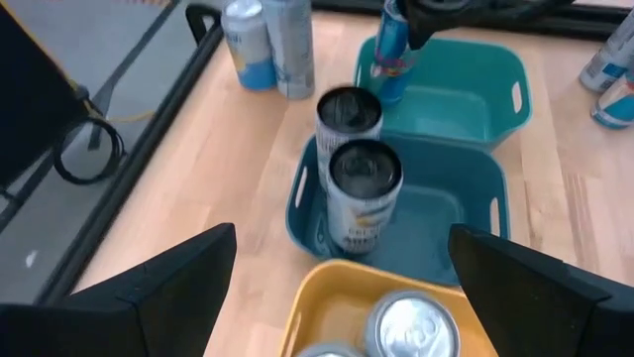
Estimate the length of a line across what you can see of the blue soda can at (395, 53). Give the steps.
Actual size ≈ 5.2 cm
Opposite edges: (374, 50), (417, 57)
Size in pixels = √((417 - 374)² + (57 - 50)²) = 44 px
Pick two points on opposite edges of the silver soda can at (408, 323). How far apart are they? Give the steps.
Actual size ≈ 5.8 cm
Opposite edges: (367, 323), (455, 323)
Size in pixels = 455 - 367 = 88 px
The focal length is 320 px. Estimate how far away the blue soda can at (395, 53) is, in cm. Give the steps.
Depth = focal length × actual size / size in pixels = 320 × 5.2 / 44 = 37.8 cm
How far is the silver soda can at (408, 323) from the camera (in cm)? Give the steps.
Depth = focal length × actual size / size in pixels = 320 × 5.8 / 88 = 21.1 cm
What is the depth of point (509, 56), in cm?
40.9
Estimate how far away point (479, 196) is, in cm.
35.0
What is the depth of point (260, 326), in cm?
32.7
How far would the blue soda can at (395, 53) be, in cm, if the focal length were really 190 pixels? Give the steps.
Depth = focal length × actual size / size in pixels = 190 × 5.2 / 44 = 22.5 cm
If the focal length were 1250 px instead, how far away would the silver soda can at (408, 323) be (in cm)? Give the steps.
Depth = focal length × actual size / size in pixels = 1250 × 5.8 / 88 = 82.4 cm
